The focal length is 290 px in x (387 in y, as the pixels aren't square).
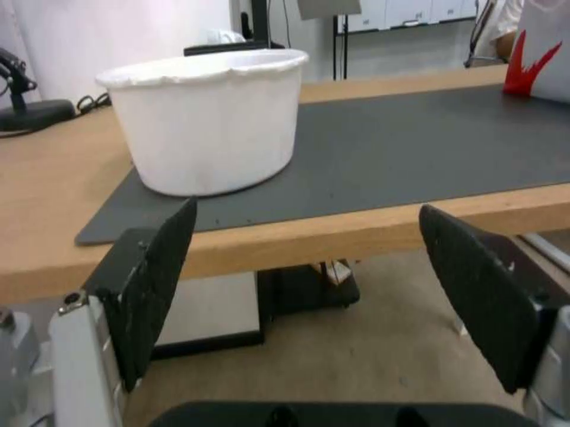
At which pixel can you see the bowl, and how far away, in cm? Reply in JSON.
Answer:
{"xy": [208, 119], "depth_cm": 25.8}

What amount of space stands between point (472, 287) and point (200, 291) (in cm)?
111.0

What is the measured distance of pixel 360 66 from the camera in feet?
9.816

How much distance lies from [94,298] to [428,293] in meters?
1.502

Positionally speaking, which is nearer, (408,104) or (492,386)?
(408,104)

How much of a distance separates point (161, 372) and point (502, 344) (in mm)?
1257

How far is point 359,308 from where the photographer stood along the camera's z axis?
1.310 metres

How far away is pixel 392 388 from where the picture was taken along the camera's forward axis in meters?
1.030

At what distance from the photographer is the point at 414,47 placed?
2.974m

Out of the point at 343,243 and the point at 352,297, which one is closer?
the point at 343,243

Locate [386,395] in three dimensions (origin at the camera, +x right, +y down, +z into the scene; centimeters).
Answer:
(35.5, 47.7, 101.1)

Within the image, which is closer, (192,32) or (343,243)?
(343,243)

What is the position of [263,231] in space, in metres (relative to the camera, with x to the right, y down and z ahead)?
(-0.018, 0.011, 0.253)

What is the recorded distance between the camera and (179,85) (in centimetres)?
24.1

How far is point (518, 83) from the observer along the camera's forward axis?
0.534 m

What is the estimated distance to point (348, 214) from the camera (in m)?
0.263

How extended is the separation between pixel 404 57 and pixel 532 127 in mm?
2991

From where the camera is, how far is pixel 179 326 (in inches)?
45.06
